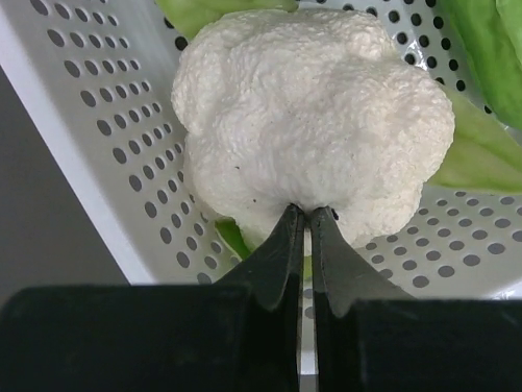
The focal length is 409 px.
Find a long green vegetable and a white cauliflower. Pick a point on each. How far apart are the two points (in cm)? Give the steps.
Long green vegetable: at (508, 17), depth ~ 17.0 cm
White cauliflower: at (311, 131), depth ~ 13.4 cm
Difference across the image ~ 9.8 cm
Depth difference = 17.0 - 13.4 = 3.6 cm
Distance = sqrt(difference across the image**2 + depth difference**2) = sqrt(9.8**2 + 3.6**2) = 10.4 cm
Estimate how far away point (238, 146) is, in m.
0.143
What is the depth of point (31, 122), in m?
0.209
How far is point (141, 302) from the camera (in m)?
0.034
